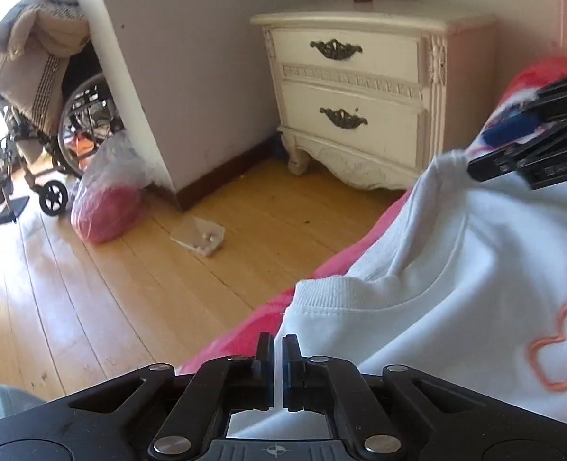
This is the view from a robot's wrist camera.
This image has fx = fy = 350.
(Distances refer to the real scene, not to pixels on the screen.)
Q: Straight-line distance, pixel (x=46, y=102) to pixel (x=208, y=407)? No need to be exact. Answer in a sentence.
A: I get 129 cm.
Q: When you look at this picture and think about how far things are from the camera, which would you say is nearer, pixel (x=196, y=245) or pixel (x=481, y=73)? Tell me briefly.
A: Pixel (x=481, y=73), it seems.
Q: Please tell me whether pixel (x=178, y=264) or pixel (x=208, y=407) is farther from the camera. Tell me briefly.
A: Pixel (x=178, y=264), I'd say.
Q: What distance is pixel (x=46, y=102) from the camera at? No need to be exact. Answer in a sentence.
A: Pixel (x=46, y=102) sits about 96 cm away.
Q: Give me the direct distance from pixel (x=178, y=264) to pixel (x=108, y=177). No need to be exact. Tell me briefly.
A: Around 44 cm.
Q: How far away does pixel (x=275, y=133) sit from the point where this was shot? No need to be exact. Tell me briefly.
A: 128 cm from the camera.
